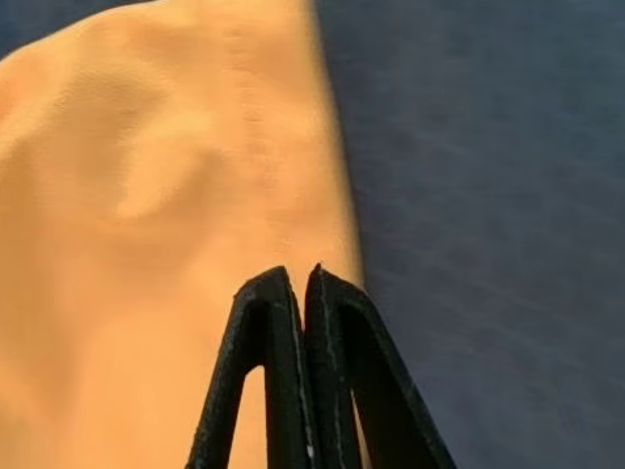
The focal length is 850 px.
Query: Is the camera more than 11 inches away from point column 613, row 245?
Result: no
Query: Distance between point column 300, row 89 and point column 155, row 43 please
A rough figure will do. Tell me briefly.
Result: About 1 inch apart.
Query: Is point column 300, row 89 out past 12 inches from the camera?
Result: no
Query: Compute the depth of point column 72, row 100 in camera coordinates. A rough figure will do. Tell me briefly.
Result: 6 inches.
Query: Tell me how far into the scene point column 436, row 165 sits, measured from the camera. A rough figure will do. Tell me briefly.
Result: Somewhere near 7 inches.
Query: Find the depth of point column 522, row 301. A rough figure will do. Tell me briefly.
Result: Depth: 7 inches.
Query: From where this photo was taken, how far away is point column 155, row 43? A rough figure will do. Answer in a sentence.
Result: I'd estimate 7 inches.
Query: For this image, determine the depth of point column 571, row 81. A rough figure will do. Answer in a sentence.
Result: That's 7 inches.
